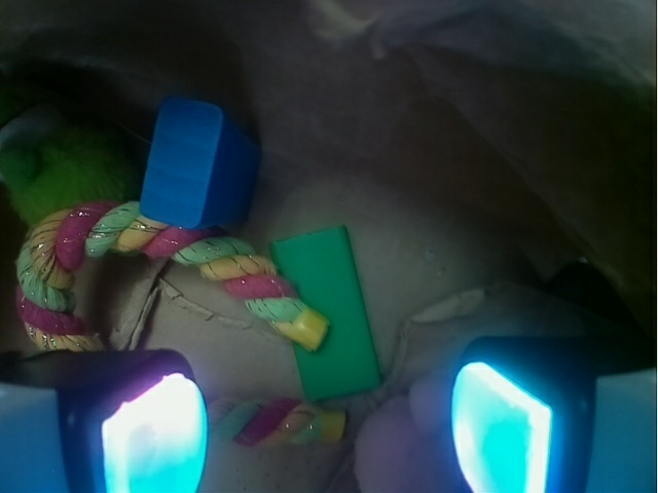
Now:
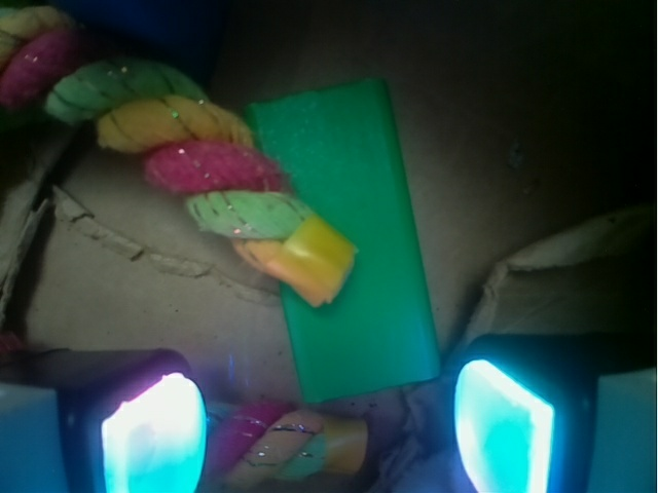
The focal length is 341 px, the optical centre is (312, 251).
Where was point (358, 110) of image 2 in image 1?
[330, 243]
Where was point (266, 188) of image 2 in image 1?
[283, 296]
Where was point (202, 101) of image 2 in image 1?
[251, 255]
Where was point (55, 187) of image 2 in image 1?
[160, 279]
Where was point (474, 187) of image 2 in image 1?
[404, 273]
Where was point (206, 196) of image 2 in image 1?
[254, 300]
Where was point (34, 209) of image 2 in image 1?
[150, 293]
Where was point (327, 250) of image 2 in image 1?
[313, 325]
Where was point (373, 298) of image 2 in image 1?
[342, 343]
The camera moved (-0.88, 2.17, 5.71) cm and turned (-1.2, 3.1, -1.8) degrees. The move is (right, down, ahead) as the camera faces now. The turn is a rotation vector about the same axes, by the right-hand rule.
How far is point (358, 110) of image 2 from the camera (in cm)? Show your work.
Match in image 1: (330, 243)
Lens distortion: small
Corrected for the turn = (330, 243) rotated by (1.2, -3.1, 1.8) degrees = (312, 236)
Disparity in y = 236 - 110 = 126 px
Pixels from centre = 236 - 251 = -15 px
Depth = (focal length * move down - pixels from centre * move ahead) / disparity = (341 * 2.17 - (-15) * 5.71) / 126 = (739.97 - (-85.65)) / 126 = 825.62 / 126 = 6.6 cm
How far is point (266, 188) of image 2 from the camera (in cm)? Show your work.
Match in image 1: (283, 296)
Lens distortion: small
Corrected for the turn = (283, 296) rotated by (1.2, -3.1, 1.8) degrees = (263, 288)
Disparity in y = 288 - 188 = 100 px
Pixels from centre = 288 - 251 = 37 px
Depth = (focal length * move down - pixels from centre * move ahead) / disparity = (341 * 2.17 - 37 * 5.71) / 100 = (739.97 - 211.27) / 100 = 528.7 / 100 = 5.3 cm
